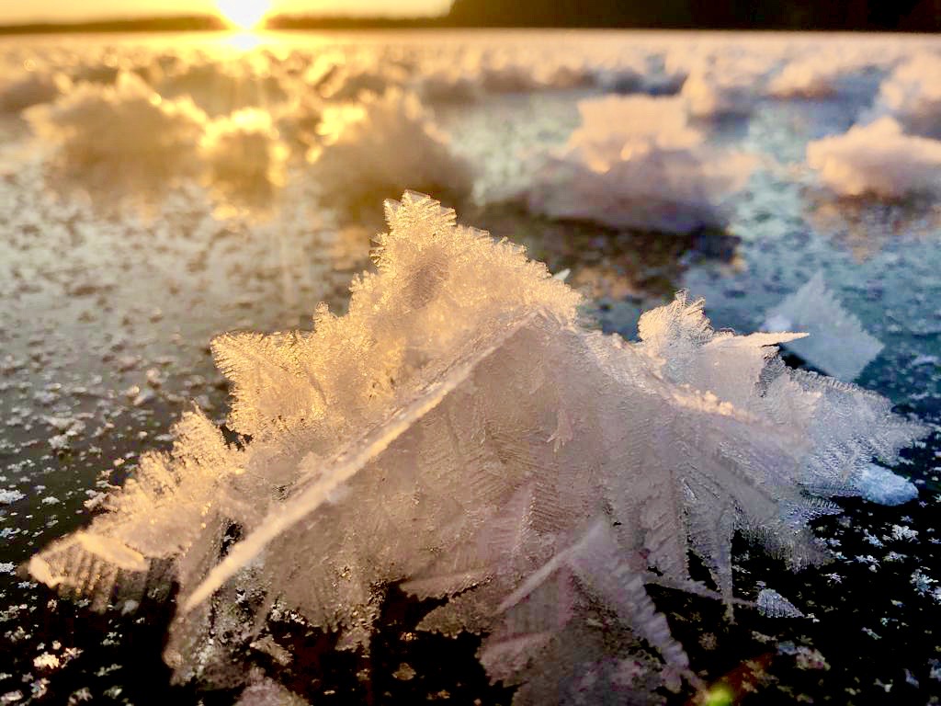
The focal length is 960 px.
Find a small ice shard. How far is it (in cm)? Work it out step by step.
Position in the image: (824, 330)
Opposite edges: (786, 299), (866, 365)
Apparent size = √((866 − 786)² + (365 − 299)²) = 104 px
True size ≈ 1.2 cm
Distance from the camera = focal length × true size ÷ apparent size = 960 × 1.2 ÷ 104 = 11.1 cm
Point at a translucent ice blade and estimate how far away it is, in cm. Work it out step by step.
Position in the image: (349, 464)
Opposite edges: (183, 609), (530, 314)
Apparent size = √((530 − 183)² + (609 − 314)²) = 455 px
True size ≈ 3.5 cm
Distance from the camera = focal length × true size ÷ apparent size = 960 × 3.5 ÷ 455 = 7.4 cm
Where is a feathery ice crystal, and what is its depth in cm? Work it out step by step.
Position in the image: (119, 131)
Opposite edges: (29, 122), (198, 140)
Apparent size = √((198 − 29)² + (140 − 122)²) = 170 px
True size ≈ 4.3 cm
Distance from the camera = focal length × true size ÷ apparent size = 960 × 4.3 ÷ 170 = 24.3 cm
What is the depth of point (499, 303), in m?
0.081
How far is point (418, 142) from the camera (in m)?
0.193
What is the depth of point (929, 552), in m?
0.083
